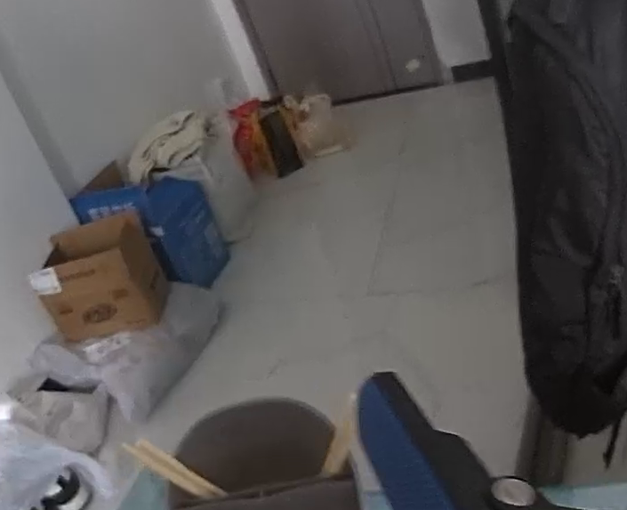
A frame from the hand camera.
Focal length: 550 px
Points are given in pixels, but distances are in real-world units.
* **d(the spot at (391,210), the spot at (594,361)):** 118cm
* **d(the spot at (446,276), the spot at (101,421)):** 86cm
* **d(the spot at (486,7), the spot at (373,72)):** 169cm
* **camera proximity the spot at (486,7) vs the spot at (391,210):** the spot at (486,7)
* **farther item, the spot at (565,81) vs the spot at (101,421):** the spot at (101,421)
